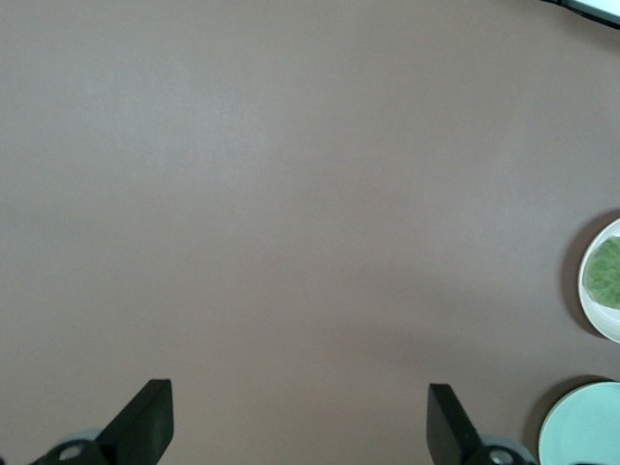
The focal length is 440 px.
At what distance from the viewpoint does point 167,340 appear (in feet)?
2.044

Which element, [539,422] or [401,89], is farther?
[539,422]

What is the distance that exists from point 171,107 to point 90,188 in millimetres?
159

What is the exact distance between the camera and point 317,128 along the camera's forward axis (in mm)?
600

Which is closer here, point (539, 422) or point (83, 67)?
point (83, 67)

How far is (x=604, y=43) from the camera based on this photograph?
59.2 centimetres

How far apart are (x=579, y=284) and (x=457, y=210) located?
0.675ft

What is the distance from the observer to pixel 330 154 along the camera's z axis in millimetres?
603

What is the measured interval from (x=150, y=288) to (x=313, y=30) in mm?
421

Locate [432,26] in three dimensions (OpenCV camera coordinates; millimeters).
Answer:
(168, -282, 590)

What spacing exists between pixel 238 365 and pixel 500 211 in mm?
437

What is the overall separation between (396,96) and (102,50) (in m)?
0.401

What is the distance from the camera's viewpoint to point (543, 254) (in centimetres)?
61.5

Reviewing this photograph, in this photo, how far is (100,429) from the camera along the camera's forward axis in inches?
24.92

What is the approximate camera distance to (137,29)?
590 mm

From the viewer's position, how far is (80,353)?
62.4cm

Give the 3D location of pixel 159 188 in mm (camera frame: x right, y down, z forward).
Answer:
(-207, -60, 606)

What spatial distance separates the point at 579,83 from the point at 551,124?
0.228 feet

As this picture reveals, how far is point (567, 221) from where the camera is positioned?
0.611 metres

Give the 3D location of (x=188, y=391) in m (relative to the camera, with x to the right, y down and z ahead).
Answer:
(-0.175, 0.230, 0.629)
